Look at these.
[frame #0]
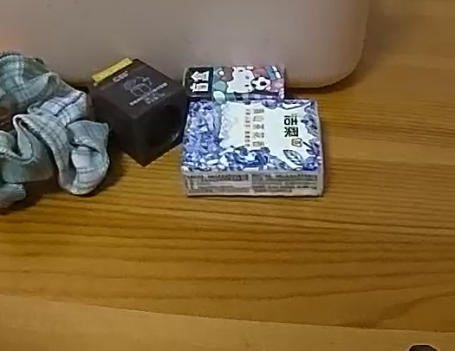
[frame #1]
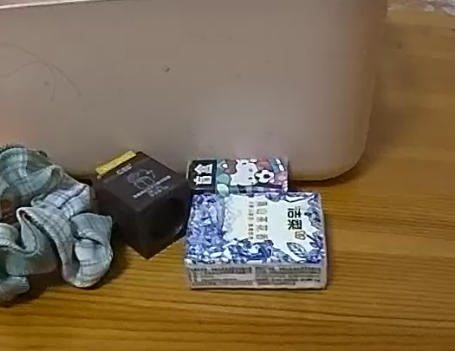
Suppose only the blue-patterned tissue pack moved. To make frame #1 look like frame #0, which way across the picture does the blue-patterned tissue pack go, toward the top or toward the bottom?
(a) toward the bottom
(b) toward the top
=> b
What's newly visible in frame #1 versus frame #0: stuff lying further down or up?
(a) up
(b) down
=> a
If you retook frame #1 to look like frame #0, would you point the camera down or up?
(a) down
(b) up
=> a
